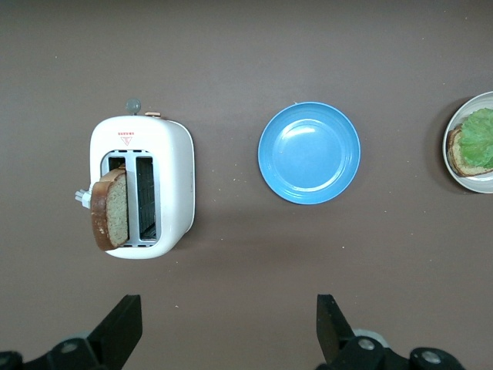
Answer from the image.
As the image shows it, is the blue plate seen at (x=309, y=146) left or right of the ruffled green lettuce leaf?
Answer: left
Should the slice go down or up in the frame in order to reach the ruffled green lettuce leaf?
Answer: up
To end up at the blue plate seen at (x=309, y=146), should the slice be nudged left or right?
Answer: right
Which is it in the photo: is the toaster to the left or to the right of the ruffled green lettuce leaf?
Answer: left
